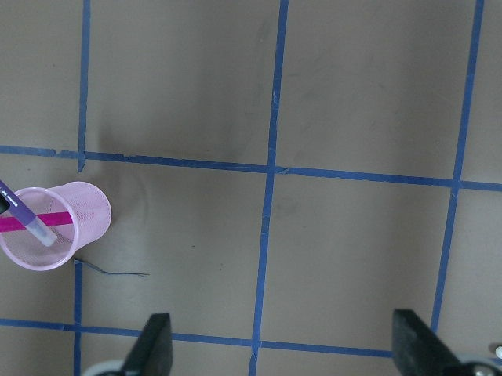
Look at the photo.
Operator: Need depth of the purple pen at (18, 209) from the camera.
[a] 35 cm [b] 73 cm [c] 51 cm [d] 24 cm
Robot: a
Operator: Lining up with the purple pen at (18, 209) — what's the left/right and up/down move for the gripper?
[a] right 24 cm / up 2 cm [b] left 24 cm / up 2 cm
Robot: b
